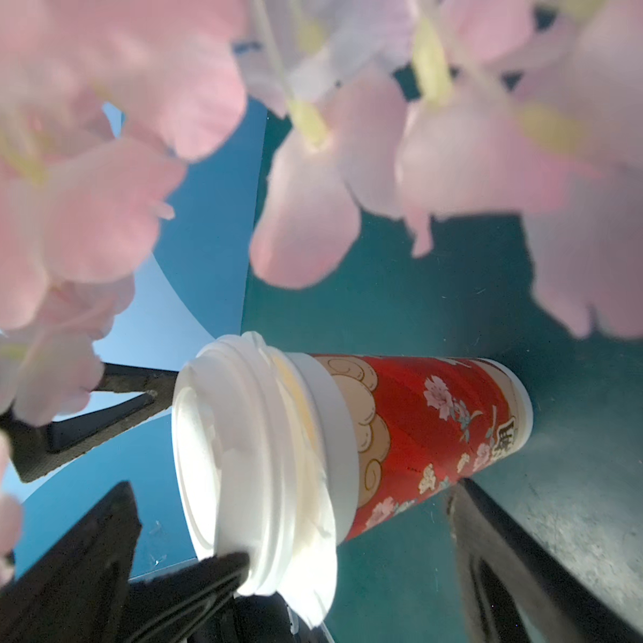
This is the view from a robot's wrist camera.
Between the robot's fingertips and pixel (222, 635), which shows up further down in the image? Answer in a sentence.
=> In the image, pixel (222, 635) appears further down.
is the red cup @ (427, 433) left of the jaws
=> Nope.
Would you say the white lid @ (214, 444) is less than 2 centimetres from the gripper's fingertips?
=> Nope.
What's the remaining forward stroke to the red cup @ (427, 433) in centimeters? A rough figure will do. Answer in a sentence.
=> The axial distance from the jaws to the red cup @ (427, 433) is 6 centimetres.
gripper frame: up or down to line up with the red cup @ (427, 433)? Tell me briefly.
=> Move down.
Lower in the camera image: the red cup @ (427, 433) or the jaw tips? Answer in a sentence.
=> The jaw tips are lower in the camera image.
